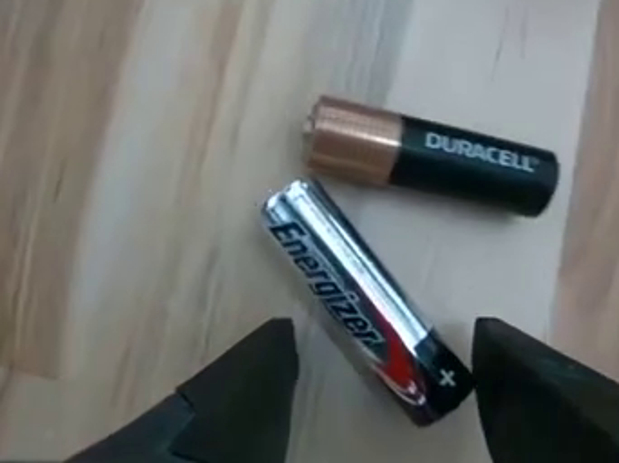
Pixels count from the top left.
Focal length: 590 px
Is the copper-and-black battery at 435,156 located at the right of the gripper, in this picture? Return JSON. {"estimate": true}
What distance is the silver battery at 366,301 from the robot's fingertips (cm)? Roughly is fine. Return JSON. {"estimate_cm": 1}
